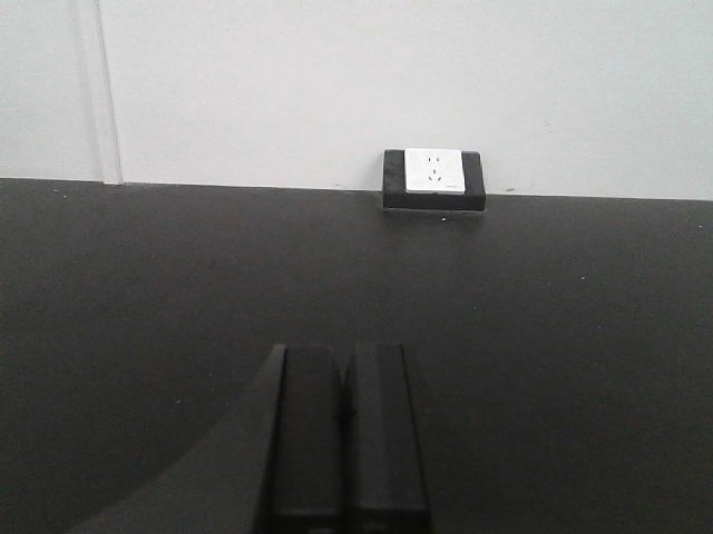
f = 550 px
distant one of the point at (16, 127), the point at (391, 426): The point at (16, 127)
front-most of the point at (549, 414), the point at (360, 88): The point at (549, 414)
the point at (123, 101) depth: 0.844 m
depth of the point at (351, 288): 0.558 m
Euclidean the point at (360, 88)–the point at (123, 101): 0.364 m
the point at (549, 414) → the point at (16, 127) length: 0.865 m
the point at (477, 438) depth: 0.363 m
